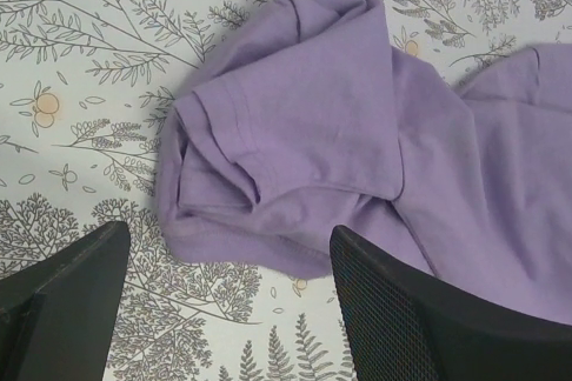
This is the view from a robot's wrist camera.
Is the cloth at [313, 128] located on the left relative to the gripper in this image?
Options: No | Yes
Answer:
No
